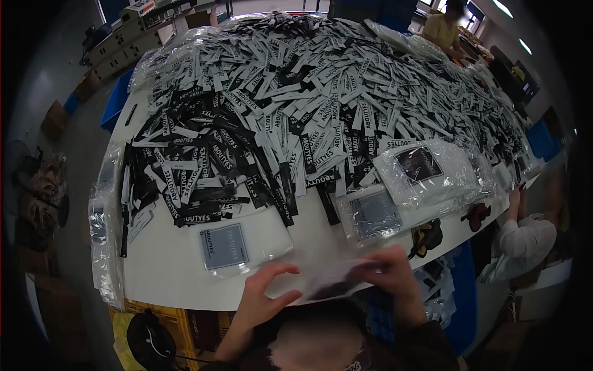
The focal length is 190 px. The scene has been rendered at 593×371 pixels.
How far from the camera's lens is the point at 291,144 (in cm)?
46.8

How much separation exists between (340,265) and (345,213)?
11.4 cm

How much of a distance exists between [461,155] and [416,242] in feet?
0.829

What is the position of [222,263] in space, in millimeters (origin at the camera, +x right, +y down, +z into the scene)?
(-150, 168, 360)

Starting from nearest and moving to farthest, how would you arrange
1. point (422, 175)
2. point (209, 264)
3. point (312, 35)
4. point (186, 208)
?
point (422, 175) < point (209, 264) < point (186, 208) < point (312, 35)

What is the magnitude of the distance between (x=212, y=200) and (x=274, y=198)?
14.6cm

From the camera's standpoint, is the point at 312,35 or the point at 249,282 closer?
the point at 249,282

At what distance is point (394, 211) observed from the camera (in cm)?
35.5

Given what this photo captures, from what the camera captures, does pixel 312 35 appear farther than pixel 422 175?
Yes

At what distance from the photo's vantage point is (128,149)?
418 mm

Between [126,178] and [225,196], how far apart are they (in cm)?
33.1

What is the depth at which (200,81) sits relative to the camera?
465mm

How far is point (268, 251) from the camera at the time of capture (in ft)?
1.232

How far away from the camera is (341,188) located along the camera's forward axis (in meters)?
0.415

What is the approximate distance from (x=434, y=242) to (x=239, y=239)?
490 millimetres

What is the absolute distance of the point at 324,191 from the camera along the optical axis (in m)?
0.440

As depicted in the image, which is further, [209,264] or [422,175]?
[209,264]

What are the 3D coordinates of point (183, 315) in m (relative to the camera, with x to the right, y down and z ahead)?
(-0.303, 0.359, 0.362)

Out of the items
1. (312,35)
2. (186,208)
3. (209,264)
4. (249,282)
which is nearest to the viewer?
(249,282)

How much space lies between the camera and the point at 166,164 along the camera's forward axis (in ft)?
1.385

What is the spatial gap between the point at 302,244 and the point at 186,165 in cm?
33.8

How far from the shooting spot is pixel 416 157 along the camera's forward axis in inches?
13.74

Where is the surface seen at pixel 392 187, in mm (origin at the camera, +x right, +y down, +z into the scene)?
(201, 5, 348)
